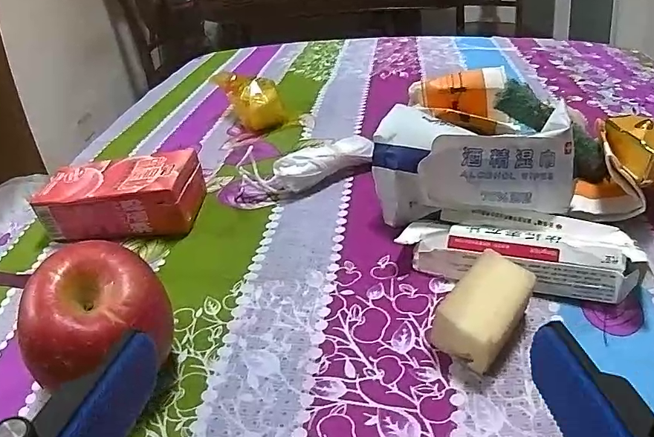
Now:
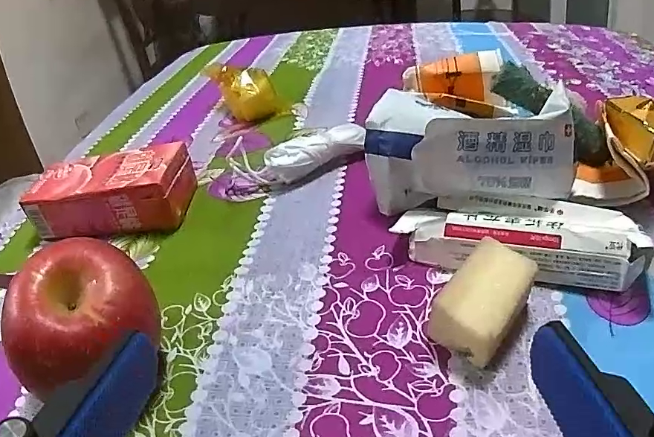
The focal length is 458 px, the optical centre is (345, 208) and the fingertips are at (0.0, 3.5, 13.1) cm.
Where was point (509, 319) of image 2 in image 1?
[508, 327]
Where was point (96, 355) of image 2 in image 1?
[105, 356]
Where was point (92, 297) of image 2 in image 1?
[109, 298]
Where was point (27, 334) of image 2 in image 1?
[44, 332]
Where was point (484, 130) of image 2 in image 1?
[488, 147]
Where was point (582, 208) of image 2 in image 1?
[580, 223]
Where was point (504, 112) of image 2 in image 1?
[507, 128]
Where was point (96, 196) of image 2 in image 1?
[108, 200]
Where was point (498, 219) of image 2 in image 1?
[499, 232]
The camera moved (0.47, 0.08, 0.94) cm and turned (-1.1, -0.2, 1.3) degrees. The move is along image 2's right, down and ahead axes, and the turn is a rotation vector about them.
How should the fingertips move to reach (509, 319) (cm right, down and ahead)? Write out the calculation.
Same point in image 1: (508, 327)
Lens distortion: too large to triangulate
Depth ~ 17.2 cm
Right of the camera ~ 6.6 cm
Down from the camera ~ 4.4 cm
From the fingertips = (right, down, depth) - fingertips = (6.6, 4.4, 17.2) - (0.0, 3.5, 13.1) = (6.6, 0.9, 4.1) cm
Would closing now pinch that exact spot? no
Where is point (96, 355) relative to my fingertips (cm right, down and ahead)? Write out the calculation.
Same point in image 1: (105, 356)
Lens distortion: too large to triangulate
Depth ~ 14.5 cm
Right of the camera ~ -9.2 cm
Down from the camera ~ 5.4 cm
From the fingertips = (right, down, depth) - fingertips = (-9.2, 5.4, 14.5) - (0.0, 3.5, 13.1) = (-9.2, 1.9, 1.4) cm
Would closing now pinch that exact spot? no
